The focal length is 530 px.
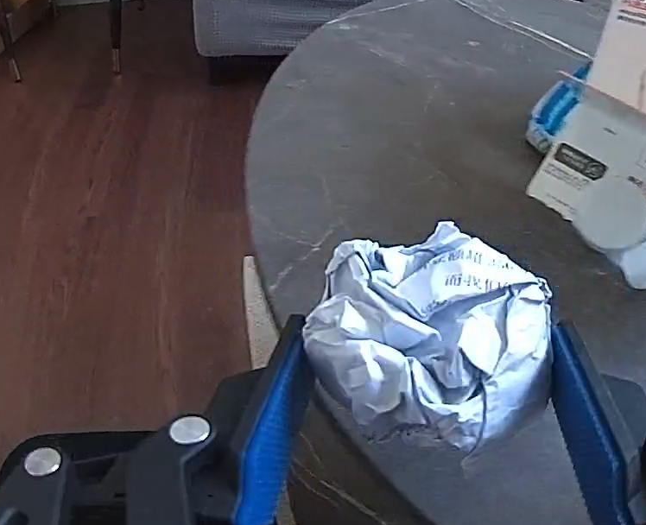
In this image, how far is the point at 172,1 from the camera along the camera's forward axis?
1.487 meters

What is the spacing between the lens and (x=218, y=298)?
805mm

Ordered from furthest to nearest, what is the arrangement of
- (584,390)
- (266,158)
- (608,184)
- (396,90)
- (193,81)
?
(193,81) → (396,90) → (266,158) → (608,184) → (584,390)

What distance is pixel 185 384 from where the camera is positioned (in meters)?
0.710

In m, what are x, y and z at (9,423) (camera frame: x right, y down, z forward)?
(-0.456, 0.238, 0.638)

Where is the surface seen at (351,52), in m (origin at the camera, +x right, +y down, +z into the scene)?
(0.013, -0.118, 0.284)

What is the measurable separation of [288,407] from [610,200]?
0.156m

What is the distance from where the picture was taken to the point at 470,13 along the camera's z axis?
33.8cm

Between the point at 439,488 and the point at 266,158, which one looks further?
the point at 266,158

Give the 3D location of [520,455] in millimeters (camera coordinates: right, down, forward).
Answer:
(54, 57, 139)

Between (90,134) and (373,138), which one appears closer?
(373,138)

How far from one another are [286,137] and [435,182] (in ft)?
0.222

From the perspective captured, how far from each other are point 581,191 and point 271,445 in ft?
0.558

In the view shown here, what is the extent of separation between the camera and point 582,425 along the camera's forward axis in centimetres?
8.5

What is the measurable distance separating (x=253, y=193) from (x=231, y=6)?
917 millimetres

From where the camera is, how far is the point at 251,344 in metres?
0.756

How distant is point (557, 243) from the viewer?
19.4 centimetres

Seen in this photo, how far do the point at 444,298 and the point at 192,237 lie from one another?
0.815 meters

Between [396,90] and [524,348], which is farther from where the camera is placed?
[396,90]

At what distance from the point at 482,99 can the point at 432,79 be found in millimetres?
30

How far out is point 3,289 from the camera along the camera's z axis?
77.7cm

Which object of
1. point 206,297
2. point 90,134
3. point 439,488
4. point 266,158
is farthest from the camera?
point 90,134

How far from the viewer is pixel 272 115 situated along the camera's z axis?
238mm
